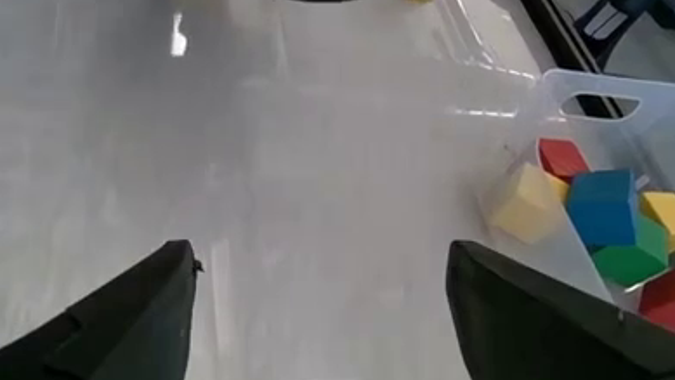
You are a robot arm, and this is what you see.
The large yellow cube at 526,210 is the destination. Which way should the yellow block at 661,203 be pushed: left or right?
left
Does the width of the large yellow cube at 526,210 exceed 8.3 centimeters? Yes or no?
no
